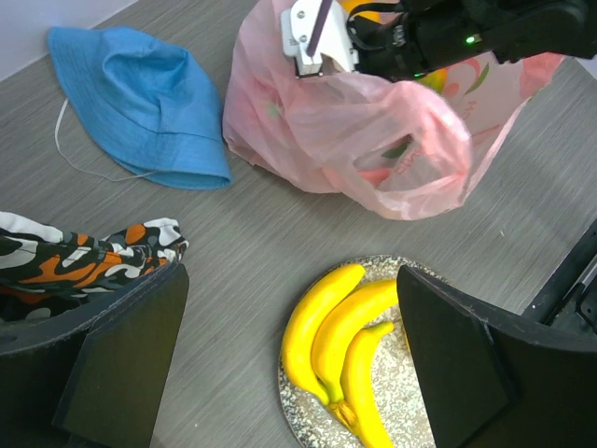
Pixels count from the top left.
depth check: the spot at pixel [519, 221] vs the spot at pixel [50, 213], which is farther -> That would be the spot at pixel [519, 221].
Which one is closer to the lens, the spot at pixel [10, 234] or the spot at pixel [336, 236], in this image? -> It looks like the spot at pixel [10, 234] is nearer.
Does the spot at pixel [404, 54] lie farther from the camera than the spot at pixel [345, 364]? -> no
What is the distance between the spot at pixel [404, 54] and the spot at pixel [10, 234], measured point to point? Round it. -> Just about 30 cm.
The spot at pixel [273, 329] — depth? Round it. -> About 46 cm.
